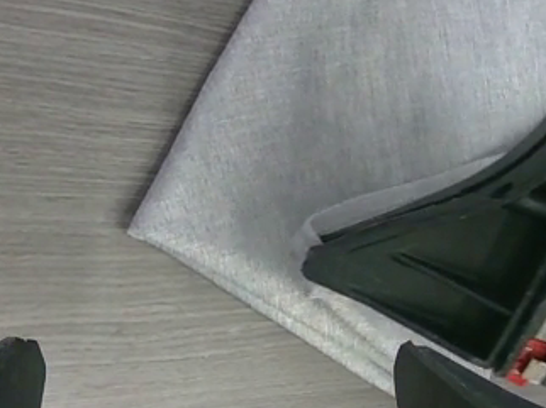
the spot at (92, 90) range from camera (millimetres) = 310
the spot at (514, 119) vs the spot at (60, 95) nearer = spot at (60, 95)
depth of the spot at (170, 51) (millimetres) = 330
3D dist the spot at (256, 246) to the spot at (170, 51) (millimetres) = 105
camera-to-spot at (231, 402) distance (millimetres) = 343
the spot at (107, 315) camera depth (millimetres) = 311
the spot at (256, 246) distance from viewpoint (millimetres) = 340
